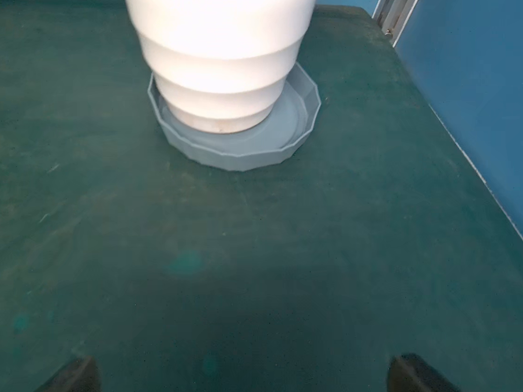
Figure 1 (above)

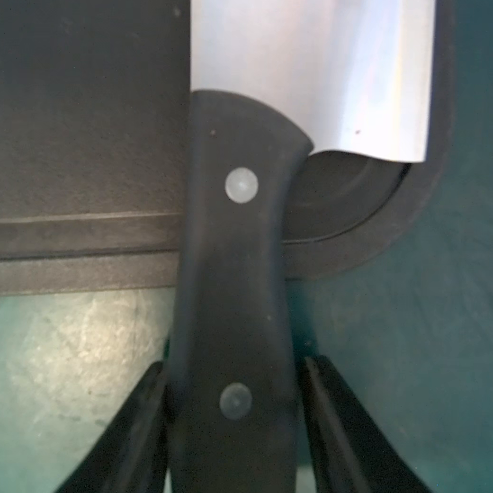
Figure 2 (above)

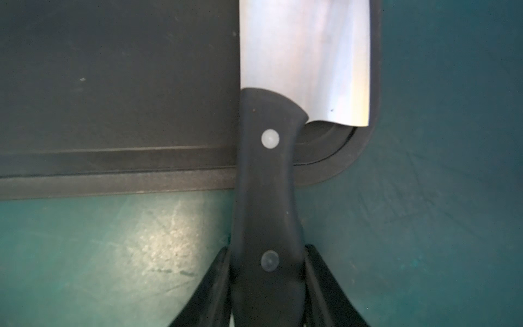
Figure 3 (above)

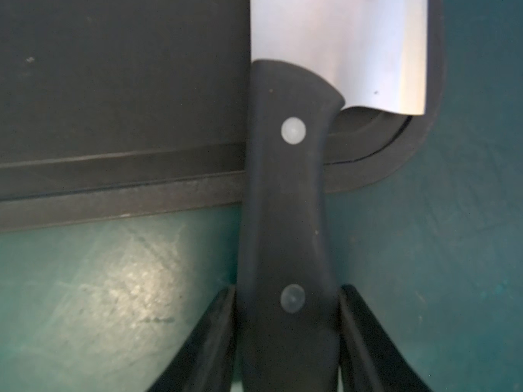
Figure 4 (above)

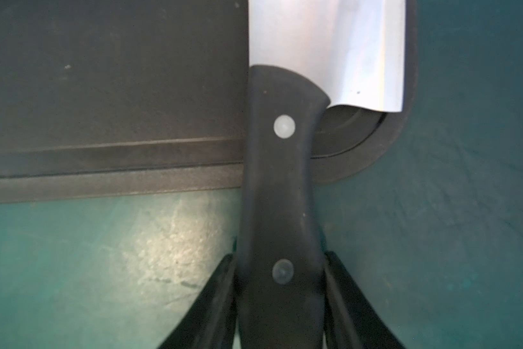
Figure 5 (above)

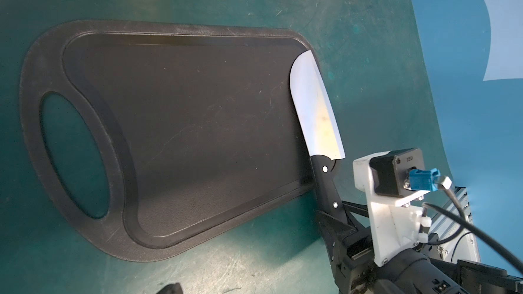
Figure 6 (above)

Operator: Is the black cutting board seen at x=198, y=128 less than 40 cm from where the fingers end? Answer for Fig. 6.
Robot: Yes
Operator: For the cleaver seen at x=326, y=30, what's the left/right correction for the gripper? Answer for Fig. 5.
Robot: Around 2.0 cm to the right.
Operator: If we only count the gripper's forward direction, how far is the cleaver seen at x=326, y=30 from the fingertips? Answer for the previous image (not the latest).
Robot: Approx. 3.4 cm.
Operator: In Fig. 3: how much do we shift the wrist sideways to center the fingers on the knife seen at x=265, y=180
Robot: For the knife seen at x=265, y=180: 0.2 cm to the right.
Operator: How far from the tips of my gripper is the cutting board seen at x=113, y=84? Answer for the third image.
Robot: That's about 11.2 cm.
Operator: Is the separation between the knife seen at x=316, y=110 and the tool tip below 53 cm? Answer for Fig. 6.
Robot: Yes
